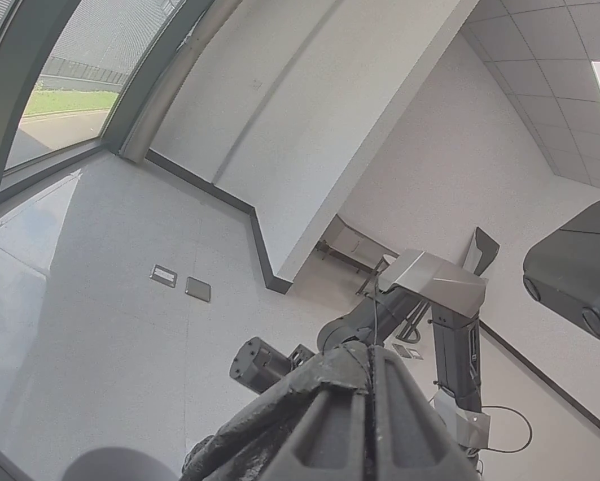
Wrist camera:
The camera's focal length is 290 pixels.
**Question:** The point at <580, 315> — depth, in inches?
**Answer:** approximately 3.8 in

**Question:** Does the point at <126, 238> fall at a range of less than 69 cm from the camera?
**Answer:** no

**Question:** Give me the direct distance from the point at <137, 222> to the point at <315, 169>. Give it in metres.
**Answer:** approximately 1.131 m

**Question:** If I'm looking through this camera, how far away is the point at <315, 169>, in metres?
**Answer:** approximately 1.927 m

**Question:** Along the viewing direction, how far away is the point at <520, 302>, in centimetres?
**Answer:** approximately 347.2 cm

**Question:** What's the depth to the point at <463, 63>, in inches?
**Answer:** approximately 102.9 in

